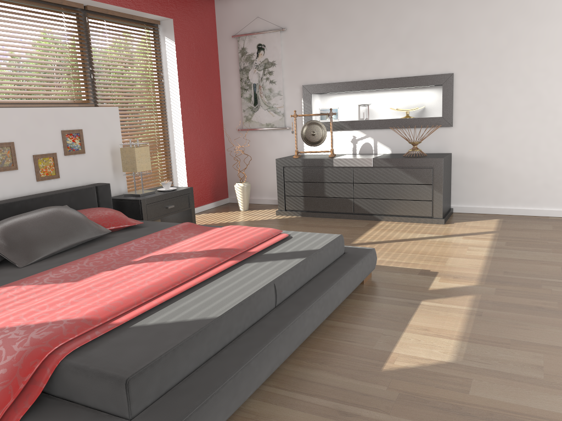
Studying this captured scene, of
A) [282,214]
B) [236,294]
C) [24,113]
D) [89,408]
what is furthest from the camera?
[282,214]

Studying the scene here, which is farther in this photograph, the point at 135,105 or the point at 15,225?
the point at 135,105

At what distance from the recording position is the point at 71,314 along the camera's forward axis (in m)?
1.80

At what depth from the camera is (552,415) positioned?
166cm

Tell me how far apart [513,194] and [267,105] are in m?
2.80

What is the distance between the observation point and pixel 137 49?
4.91 meters

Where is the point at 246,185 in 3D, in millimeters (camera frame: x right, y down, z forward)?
(-387, -288, 5487)

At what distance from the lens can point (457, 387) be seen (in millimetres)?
1853

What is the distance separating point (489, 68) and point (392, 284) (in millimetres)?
2687

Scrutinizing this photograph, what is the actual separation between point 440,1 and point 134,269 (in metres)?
3.92

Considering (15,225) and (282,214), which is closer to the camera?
(15,225)

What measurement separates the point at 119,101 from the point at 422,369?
389 cm

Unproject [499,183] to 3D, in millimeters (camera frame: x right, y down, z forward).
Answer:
(2112, -262, 4701)

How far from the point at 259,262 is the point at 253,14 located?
155 inches

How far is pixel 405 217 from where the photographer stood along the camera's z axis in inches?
181

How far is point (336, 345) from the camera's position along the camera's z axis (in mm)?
2233

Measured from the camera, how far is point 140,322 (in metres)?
1.84

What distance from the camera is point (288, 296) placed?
2.36m

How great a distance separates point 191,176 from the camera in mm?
5497

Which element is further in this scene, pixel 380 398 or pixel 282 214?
pixel 282 214

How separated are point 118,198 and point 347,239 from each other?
199 centimetres

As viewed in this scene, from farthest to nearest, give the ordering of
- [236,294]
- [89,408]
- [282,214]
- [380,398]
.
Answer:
[282,214]
[236,294]
[380,398]
[89,408]

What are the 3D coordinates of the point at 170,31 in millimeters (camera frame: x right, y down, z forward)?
(-1169, -1894, 5144)
